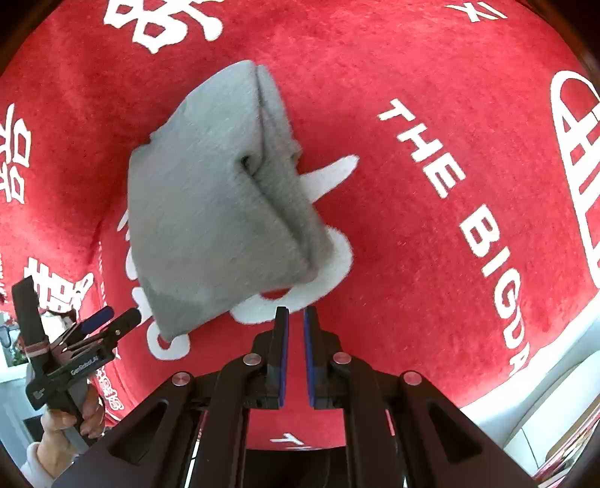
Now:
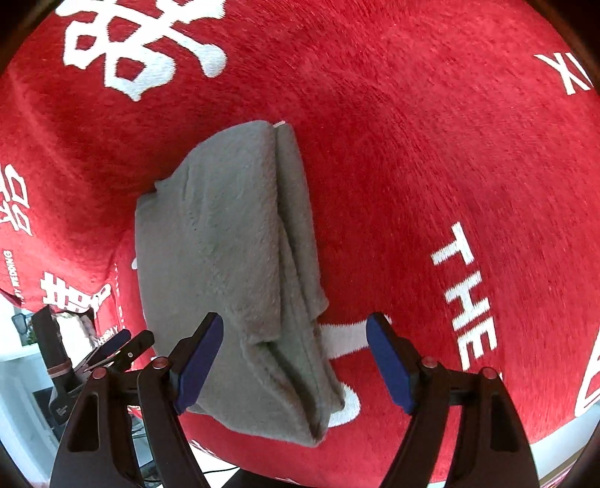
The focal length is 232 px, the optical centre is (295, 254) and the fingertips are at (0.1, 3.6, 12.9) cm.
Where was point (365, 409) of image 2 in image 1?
[359, 253]
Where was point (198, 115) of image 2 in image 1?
[196, 70]
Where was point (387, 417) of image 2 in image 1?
[386, 261]
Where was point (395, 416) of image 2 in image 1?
[395, 260]
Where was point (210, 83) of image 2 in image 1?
[209, 45]
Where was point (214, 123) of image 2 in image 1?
[206, 79]
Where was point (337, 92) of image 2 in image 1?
[298, 48]
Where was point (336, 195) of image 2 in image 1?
[301, 95]
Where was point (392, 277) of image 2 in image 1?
[350, 131]
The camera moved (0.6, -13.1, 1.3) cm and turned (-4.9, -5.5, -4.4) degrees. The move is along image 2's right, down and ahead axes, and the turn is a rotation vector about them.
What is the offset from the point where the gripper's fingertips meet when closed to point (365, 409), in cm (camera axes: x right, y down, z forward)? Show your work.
Match in image 1: (359, 253)
Lens distortion: too large to triangulate
Estimated depth ~ 14.6 cm
Right of the camera ~ 5.5 cm
Down from the camera ~ 12.1 cm
From the fingertips = (right, down, depth) - fingertips = (5.5, 12.1, 14.6) - (0.1, 3.6, 12.9) = (5.4, 8.5, 1.7) cm
Would the fingertips close on that exact spot? no
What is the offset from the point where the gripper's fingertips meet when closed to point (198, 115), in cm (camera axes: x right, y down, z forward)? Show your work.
Match in image 1: (196, 70)
Lens distortion: too large to triangulate
Estimated depth ~ 19.1 cm
Right of the camera ~ -9.9 cm
Down from the camera ~ -14.2 cm
From the fingertips = (right, down, depth) - fingertips = (-9.9, -14.2, 19.1) - (0.1, 3.6, 12.9) = (-10.0, -17.8, 6.2) cm
Would the fingertips close on that exact spot? no
